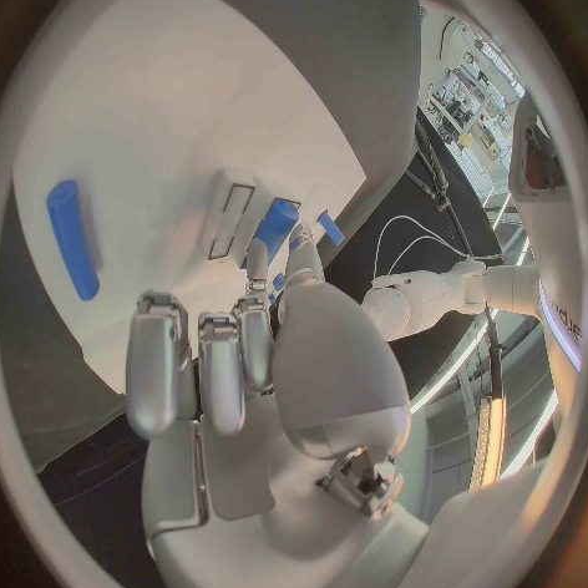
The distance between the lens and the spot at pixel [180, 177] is 67 millimeters.
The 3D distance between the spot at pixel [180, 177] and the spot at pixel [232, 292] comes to 157 millimeters.
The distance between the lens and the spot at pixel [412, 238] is 581 millimeters.
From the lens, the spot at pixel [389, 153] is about 259 millimeters away.
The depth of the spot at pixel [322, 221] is 225 millimeters.
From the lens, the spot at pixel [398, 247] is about 617 millimeters away.
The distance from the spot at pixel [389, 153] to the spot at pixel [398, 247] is 438 millimeters.
